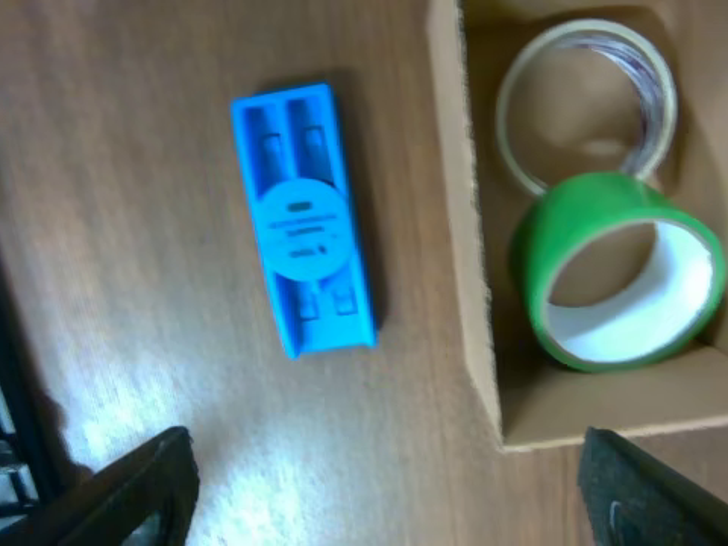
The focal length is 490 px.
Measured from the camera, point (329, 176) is 27cm away.
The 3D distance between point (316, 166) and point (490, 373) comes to 15cm.
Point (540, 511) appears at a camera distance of 32cm.
